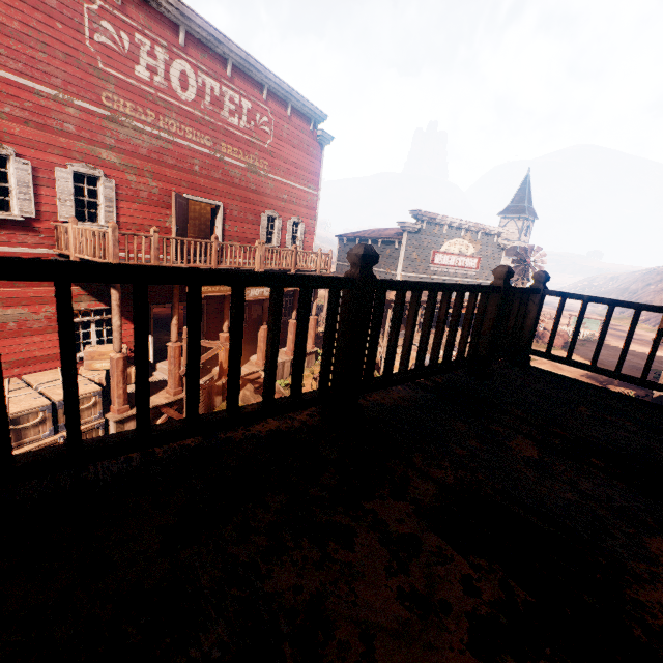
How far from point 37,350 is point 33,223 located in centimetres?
351

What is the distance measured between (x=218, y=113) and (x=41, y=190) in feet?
22.5

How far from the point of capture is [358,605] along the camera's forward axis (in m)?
1.04

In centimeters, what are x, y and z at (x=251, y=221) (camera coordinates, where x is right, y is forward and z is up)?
(-369, 1523, 507)

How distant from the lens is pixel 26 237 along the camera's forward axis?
28.5ft

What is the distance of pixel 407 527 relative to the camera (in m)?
1.38

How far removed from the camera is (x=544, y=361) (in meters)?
24.2

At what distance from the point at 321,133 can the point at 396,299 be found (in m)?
18.6

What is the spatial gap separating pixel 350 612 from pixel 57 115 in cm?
1240

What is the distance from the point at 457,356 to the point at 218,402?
10.5 meters

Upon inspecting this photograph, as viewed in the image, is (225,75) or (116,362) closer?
(116,362)

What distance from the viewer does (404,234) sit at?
20.4 m

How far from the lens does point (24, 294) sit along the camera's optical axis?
29.2 ft

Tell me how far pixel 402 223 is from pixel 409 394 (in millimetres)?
19038

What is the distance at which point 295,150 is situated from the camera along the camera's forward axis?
16.8 meters

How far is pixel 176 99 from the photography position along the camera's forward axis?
1121 cm

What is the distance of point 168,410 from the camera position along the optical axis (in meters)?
10.2

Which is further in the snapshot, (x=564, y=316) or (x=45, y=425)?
(x=564, y=316)

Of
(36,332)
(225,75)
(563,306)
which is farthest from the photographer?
(225,75)

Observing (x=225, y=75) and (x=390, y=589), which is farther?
(x=225, y=75)

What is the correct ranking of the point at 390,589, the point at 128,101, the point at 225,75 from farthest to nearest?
the point at 225,75
the point at 128,101
the point at 390,589

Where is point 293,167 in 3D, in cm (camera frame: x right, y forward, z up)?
(-193, 1689, 837)

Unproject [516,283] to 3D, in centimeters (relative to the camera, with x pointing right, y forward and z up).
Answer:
(1654, 2966, 431)
